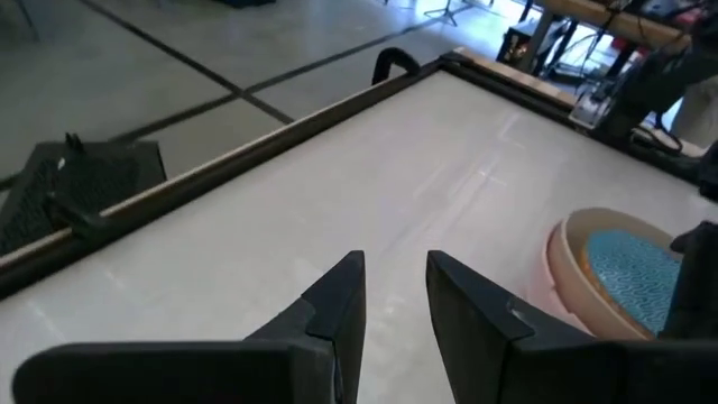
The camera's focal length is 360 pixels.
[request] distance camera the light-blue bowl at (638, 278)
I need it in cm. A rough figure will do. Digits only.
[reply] 30
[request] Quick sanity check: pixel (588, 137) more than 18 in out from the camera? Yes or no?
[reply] Yes.
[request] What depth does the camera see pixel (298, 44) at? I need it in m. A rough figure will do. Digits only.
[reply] 2.99
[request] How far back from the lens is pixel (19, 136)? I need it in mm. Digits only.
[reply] 1699
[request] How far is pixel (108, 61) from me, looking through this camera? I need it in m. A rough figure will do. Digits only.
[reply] 2.31
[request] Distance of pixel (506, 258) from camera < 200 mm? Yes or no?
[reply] No.
